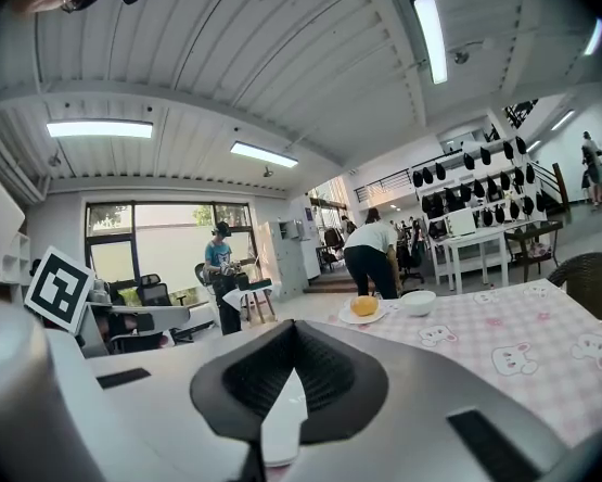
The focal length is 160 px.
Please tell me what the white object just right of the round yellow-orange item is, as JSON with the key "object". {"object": "bowl"}
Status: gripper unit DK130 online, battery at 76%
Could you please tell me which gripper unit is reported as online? Unit DK130
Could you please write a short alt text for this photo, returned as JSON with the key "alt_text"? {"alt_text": "Wide-angle gripper view of a bright workshop with people in the background and a pink checked tablecloth holding a plate and a bowl"}
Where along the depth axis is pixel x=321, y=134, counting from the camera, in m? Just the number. 2.65
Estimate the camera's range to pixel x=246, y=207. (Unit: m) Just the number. 4.14
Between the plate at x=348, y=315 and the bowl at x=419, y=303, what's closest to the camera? bowl
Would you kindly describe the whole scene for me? This is a fisheye view of a large, bright room with a white ribbed ceiling, long strip lights and wide windows. A grey and black gripper fills the foreground, beside a table covered with a pink and white checked cloth. Further back, one person in a cap stands near the windows, another bends over, and many dark objects hang on a white rack.
